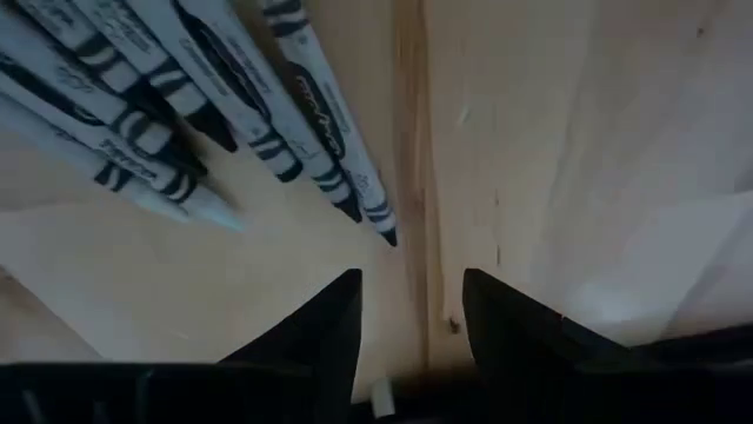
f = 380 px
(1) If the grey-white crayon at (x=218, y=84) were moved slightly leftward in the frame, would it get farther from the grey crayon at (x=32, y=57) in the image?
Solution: no
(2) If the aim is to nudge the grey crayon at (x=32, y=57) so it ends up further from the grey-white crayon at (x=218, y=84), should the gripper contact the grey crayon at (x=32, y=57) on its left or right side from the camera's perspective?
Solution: right
